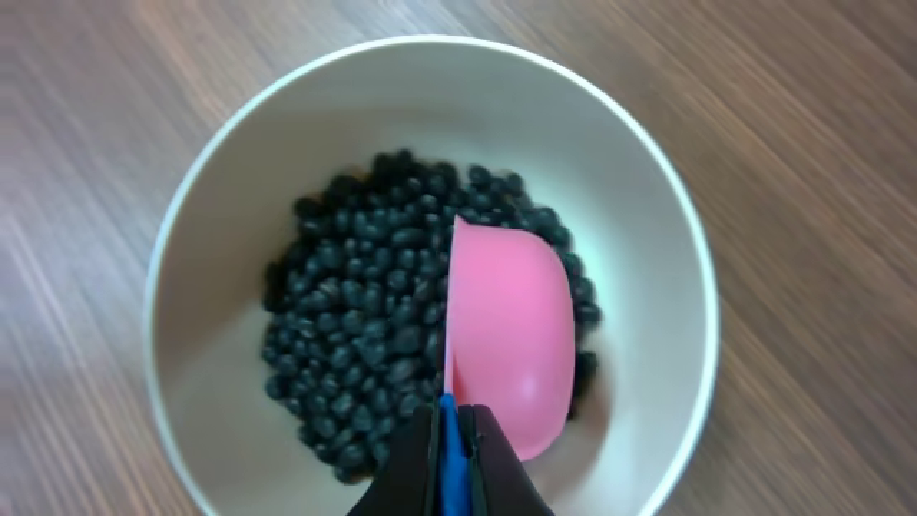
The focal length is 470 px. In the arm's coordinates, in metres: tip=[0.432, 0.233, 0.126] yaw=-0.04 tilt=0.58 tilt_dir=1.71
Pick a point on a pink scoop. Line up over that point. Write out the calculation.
Pink scoop: at (510, 344)
Spot straight below the gripper: (486, 368)
Offset right in the image ~ 0.012 m
Offset up in the image ~ 0.016 m
Image right, in the arm's axes = (cos(yaw), sin(yaw)) = (cos(-0.04), sin(-0.04)) = (0.999, -0.040)
Image up, in the arm's axes = (-sin(yaw), cos(yaw)) = (0.040, 0.999)
Move = offset right * image right + offset up * image up = 0.012 * (0.999, -0.040) + 0.016 * (0.040, 0.999) = (0.013, 0.016) m
Target = tip + move = (0.432, 0.233) + (0.013, 0.016) = (0.445, 0.249) m
Distance to move = sqrt(0.013**2 + 0.016**2) = 0.021 m
Lined up before the move (within 0.02 m)? 0.021 >= 0.02, so no
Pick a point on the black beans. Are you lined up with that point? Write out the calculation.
Black beans: at (351, 344)
Spot straight below the gripper: (486, 368)
Offset right in the image ~ -0.049 m
Offset up in the image ~ 0.013 m
Image right, in the arm's axes = (cos(yaw), sin(yaw)) = (cos(-0.04), sin(-0.04)) = (0.999, -0.040)
Image up, in the arm's axes = (-sin(yaw), cos(yaw)) = (0.040, 0.999)
Move = offset right * image right + offset up * image up = -0.049 * (0.999, -0.040) + 0.013 * (0.040, 0.999) = (-0.048, 0.015) m
Target = tip + move = (0.432, 0.233) + (-0.048, 0.015) = (0.384, 0.248) m
Distance to move = sqrt((-0.048)**2 + 0.015**2) = 0.050 m
Lined up (within 0.02 m)? 0.050 >= 0.02, so no
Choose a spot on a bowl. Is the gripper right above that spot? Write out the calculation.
Bowl: at (652, 273)
Spot straight below the gripper: (486, 368)
Offset right in the image ~ 0.057 m
Offset up in the image ~ 0.037 m
Image right, in the arm's axes = (cos(yaw), sin(yaw)) = (cos(-0.04), sin(-0.04)) = (0.999, -0.040)
Image up, in the arm's axes = (-sin(yaw), cos(yaw)) = (0.040, 0.999)
Move = offset right * image right + offset up * image up = 0.057 * (0.999, -0.040) + 0.037 * (0.040, 0.999) = (0.058, 0.035) m
Target = tip + move = (0.432, 0.233) + (0.058, 0.035) = (0.490, 0.268) m
Distance to move = sqrt(0.058**2 + 0.035**2) = 0.068 m
Lined up (within 0.02 m)? 0.068 >= 0.02, so no
